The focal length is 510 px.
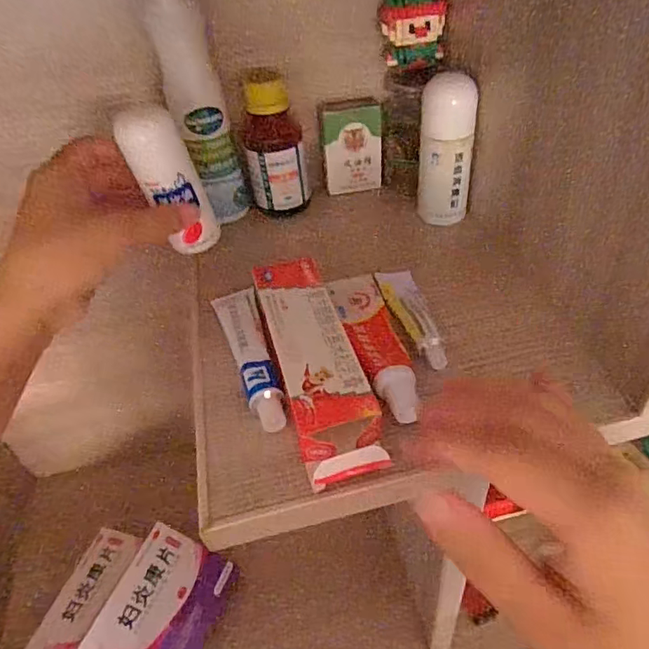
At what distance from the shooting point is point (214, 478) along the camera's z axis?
9.62 inches

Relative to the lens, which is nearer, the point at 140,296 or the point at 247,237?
the point at 247,237

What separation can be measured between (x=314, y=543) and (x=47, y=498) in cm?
29.1

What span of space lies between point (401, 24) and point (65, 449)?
0.530m

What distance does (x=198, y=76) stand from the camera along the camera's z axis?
0.355 meters

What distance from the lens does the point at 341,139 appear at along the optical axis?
1.335ft

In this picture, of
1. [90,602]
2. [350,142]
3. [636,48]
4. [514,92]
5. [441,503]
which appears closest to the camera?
[441,503]

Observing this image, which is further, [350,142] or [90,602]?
[90,602]

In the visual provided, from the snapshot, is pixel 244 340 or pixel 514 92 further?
pixel 514 92

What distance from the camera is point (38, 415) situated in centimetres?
54.6

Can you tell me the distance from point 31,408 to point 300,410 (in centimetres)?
41.8

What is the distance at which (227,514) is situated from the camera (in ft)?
0.757

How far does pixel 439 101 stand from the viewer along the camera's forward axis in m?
0.338

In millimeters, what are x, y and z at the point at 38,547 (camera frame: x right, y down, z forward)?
(-303, 237, 553)

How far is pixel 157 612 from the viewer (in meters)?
0.452

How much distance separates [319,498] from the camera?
0.232 m

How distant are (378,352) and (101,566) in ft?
1.334

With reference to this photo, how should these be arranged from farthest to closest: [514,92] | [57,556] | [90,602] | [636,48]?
[57,556] > [90,602] > [514,92] > [636,48]

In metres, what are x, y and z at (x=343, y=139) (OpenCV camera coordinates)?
(0.016, -0.148, 0.407)

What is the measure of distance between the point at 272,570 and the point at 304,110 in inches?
16.91

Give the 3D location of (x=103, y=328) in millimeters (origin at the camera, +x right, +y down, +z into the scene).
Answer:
(-247, 4, 582)

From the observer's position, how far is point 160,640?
0.443 meters

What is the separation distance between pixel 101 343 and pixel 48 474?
0.150m
